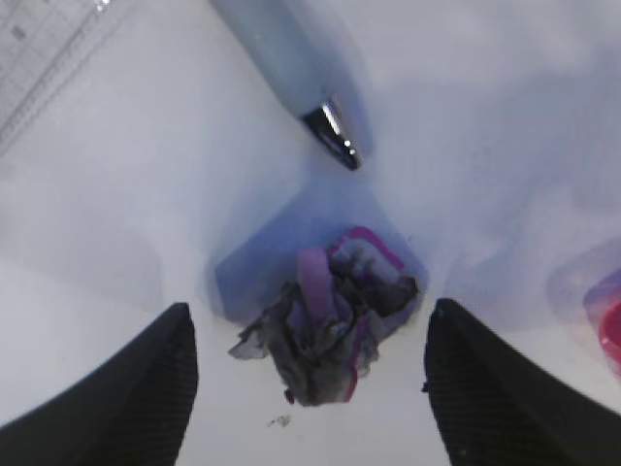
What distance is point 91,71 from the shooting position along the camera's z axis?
10.0cm

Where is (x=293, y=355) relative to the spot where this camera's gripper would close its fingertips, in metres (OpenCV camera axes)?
(-0.003, 0.006, -0.014)

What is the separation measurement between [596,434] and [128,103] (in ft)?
0.337

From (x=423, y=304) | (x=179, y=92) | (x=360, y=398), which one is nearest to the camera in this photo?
(x=179, y=92)

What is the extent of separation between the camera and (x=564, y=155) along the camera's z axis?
0.334ft

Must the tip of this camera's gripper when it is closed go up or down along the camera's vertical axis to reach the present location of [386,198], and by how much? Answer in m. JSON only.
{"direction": "up", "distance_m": 0.029}

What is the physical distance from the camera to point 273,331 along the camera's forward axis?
0.109 m

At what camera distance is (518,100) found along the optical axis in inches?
3.81

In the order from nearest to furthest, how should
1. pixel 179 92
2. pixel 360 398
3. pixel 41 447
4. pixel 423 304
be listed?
pixel 41 447 < pixel 179 92 < pixel 423 304 < pixel 360 398

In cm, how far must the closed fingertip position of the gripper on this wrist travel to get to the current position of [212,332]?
3.2

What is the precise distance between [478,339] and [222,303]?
68 millimetres

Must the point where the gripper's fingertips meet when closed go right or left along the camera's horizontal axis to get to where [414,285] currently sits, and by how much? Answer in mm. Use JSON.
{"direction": "right", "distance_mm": 25}

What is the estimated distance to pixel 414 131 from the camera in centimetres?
10.2

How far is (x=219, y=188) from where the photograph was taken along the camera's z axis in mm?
112

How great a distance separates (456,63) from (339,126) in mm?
26

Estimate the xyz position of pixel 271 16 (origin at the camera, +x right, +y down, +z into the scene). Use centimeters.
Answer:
(-0.7, -3.5, 8.5)

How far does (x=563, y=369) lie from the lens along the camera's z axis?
13.3 cm

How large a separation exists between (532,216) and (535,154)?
16 millimetres

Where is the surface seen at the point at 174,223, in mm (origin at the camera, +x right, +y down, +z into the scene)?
(-34, 2, 119)

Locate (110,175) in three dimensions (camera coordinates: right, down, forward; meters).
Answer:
(-0.048, -0.009, 0.113)

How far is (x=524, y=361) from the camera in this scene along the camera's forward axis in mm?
88

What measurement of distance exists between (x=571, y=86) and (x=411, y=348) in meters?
0.077

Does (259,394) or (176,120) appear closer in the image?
(176,120)

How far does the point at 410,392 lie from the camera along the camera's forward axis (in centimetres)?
14.3

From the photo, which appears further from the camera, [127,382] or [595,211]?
[595,211]

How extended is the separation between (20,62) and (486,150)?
99 mm

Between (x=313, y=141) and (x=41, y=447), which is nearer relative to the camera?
(x=41, y=447)
